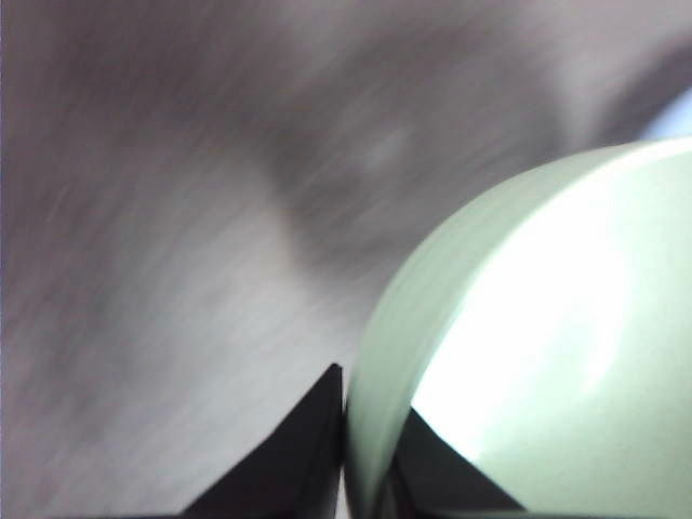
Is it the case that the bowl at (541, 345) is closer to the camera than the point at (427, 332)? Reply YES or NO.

NO

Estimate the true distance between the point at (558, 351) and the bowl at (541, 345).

approximately 0.6 centimetres

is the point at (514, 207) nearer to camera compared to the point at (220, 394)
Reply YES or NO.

YES

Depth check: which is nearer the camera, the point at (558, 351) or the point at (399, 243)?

the point at (558, 351)

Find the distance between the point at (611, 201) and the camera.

approximately 13.0 centimetres

